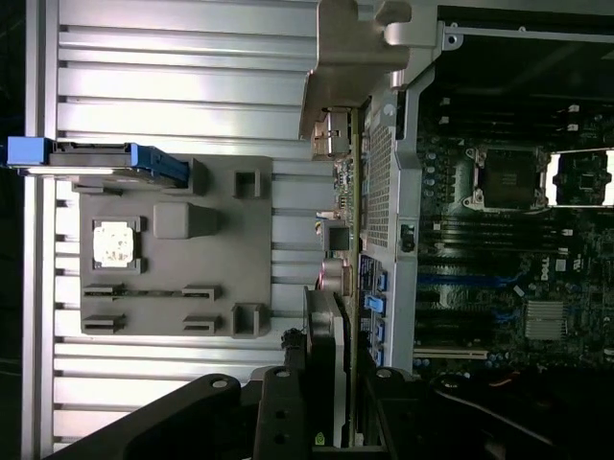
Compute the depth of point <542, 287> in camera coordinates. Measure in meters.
0.429
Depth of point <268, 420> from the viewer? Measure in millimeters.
82
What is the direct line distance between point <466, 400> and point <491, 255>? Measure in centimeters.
37.3
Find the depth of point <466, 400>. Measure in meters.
0.094
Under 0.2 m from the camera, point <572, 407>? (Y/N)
N
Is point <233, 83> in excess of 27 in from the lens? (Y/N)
N
